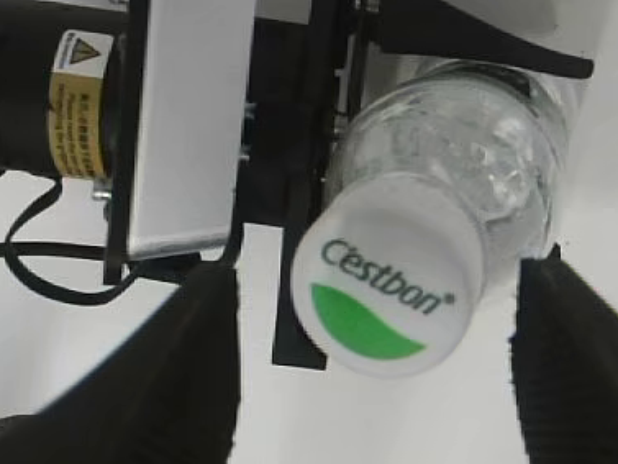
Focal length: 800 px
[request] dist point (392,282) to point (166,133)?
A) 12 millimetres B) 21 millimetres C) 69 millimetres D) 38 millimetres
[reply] C)
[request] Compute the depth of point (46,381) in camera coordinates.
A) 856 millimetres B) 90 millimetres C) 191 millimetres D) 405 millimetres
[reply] D)
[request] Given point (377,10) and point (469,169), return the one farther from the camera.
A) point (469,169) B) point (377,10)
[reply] B)
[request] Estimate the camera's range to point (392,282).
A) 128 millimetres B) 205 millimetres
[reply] A)
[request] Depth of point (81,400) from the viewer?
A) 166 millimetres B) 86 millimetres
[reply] B)
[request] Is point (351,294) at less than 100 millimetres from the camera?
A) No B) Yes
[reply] A)
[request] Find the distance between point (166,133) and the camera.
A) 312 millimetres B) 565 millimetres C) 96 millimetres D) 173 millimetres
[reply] D)
